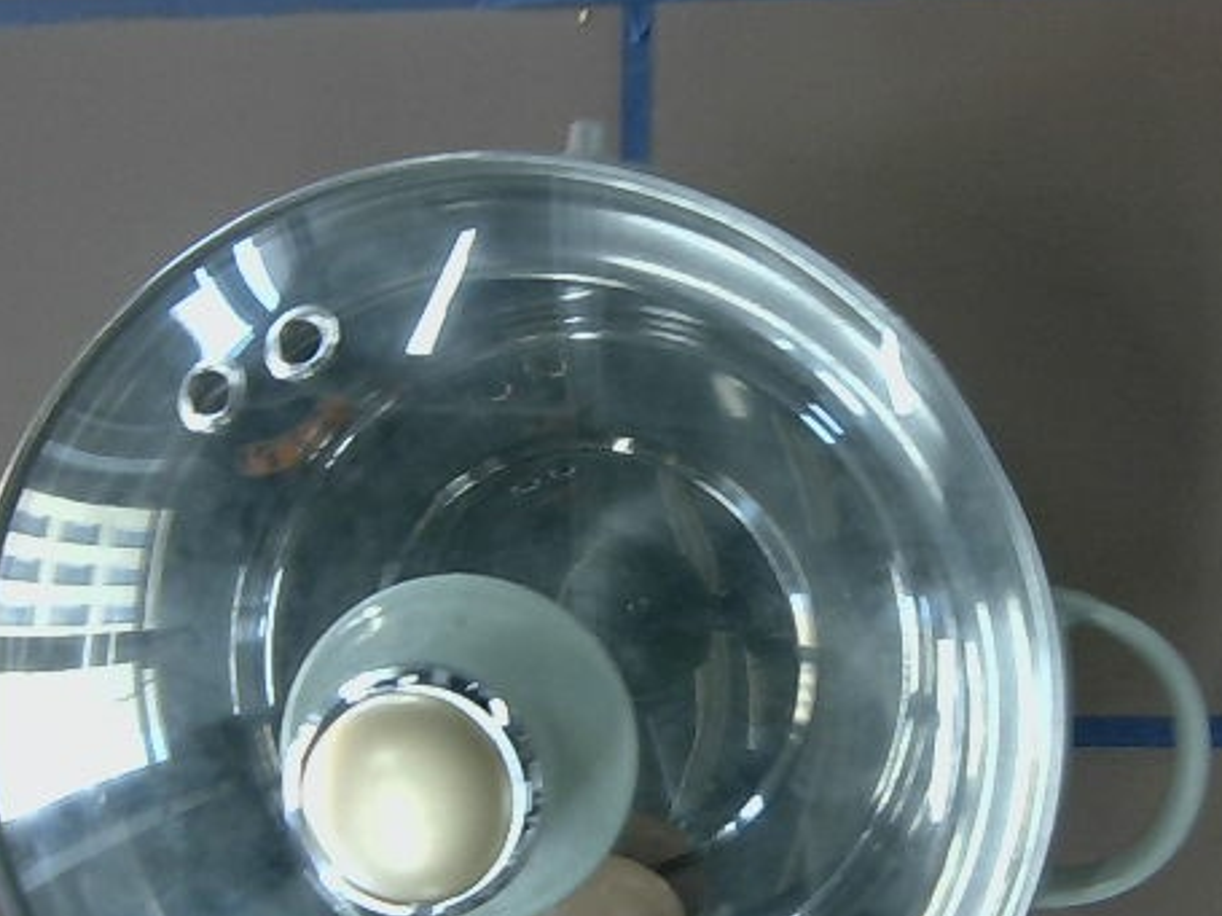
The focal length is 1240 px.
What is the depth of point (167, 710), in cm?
29.6
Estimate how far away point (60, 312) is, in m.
0.406
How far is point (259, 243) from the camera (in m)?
0.269
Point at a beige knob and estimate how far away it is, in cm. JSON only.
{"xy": [409, 783], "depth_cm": 22.0}
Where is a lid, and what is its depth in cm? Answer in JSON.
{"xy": [409, 662], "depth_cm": 23.1}
